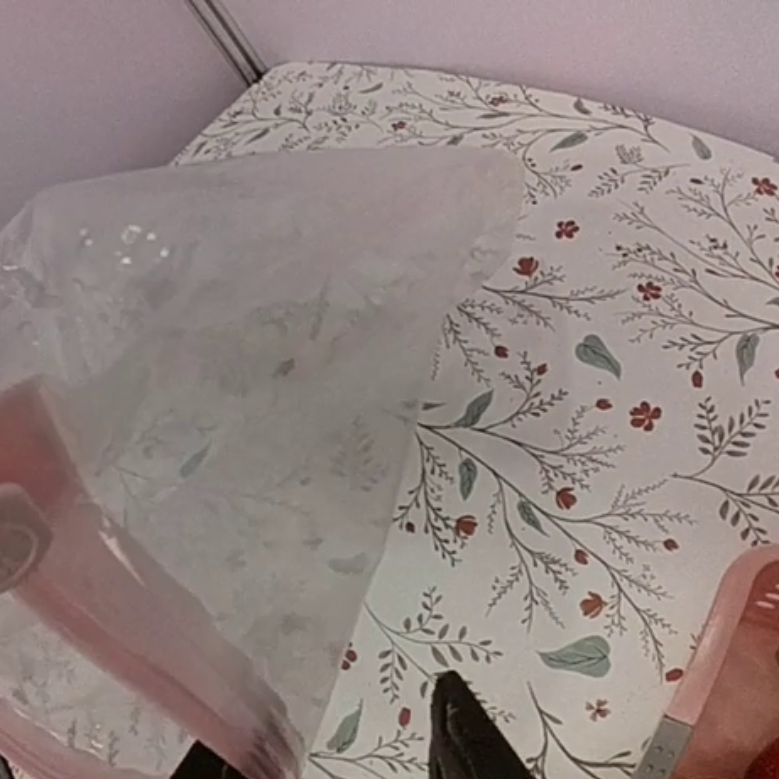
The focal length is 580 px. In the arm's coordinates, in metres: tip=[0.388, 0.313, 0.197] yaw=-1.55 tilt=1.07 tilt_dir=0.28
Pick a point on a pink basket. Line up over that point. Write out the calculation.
Pink basket: pixel (735, 702)
Spot straight below the gripper: (513, 706)
Error right in the picture ≈ 0.102 m
Error up in the picture ≈ -0.019 m
Picture right, in the arm's axes = (cos(yaw), sin(yaw)) = (cos(-1.55), sin(-1.55)) = (0.021, -1.000)
Picture up, in the arm's axes = (-sin(yaw), cos(yaw)) = (1.000, 0.021)
Move = error right × picture right + error up × picture up = 0.102 × (0.021, -1.000) + (-0.019) × (1.000, 0.021) = (-0.017, -0.102) m
Target = tip + move = (0.388, 0.313) + (-0.017, -0.102) = (0.371, 0.211) m
Distance to move = √((-0.017)² + (-0.102)²) = 0.103 m
Lined up before the move (within 0.02 m)? 0.103 ≥ 0.02, so no
